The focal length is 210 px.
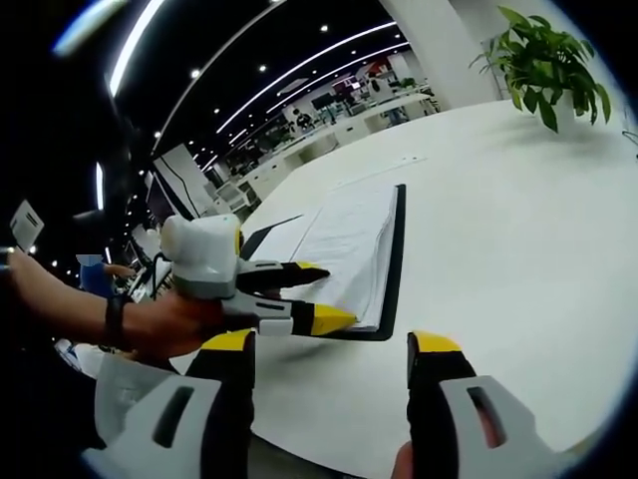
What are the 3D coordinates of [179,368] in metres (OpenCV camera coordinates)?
(-0.302, 0.256, 0.297)

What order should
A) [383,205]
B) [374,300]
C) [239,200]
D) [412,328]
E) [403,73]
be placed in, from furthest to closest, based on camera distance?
[403,73] > [239,200] > [383,205] > [374,300] > [412,328]

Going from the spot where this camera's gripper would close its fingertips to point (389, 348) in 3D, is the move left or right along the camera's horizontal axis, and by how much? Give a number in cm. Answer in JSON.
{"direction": "right", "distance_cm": 5.5}

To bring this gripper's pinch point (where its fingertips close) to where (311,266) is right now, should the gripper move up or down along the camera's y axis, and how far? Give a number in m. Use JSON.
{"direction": "up", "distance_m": 0.031}

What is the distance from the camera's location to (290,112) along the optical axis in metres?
5.038

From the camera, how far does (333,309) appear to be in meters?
0.202

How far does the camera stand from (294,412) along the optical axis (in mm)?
163

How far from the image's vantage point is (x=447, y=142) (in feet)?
1.546

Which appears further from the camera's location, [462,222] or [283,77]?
[283,77]

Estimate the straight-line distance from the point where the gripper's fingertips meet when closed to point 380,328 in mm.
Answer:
92

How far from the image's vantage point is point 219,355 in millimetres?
74

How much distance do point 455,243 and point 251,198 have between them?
11.390 feet

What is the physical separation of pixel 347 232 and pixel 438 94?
2.948m

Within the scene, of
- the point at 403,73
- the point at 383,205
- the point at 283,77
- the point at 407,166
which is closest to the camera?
the point at 383,205

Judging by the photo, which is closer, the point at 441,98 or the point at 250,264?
the point at 250,264

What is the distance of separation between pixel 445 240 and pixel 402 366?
0.535 feet

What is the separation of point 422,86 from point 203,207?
19.390ft

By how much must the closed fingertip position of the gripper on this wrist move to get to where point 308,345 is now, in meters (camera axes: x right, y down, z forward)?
(-0.026, 0.057, 0.101)

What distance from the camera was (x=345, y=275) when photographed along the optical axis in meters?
0.275

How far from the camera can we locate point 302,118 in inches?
198.81

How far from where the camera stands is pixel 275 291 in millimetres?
267

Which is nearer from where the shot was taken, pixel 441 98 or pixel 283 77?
pixel 441 98

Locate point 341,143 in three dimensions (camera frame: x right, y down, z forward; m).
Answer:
(0.167, -1.186, 2.278)

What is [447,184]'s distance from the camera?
329mm

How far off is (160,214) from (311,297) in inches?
28.86

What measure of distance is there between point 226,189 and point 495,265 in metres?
3.616

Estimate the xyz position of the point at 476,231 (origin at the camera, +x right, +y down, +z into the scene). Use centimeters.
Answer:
(18.9, -1.7, 22.0)
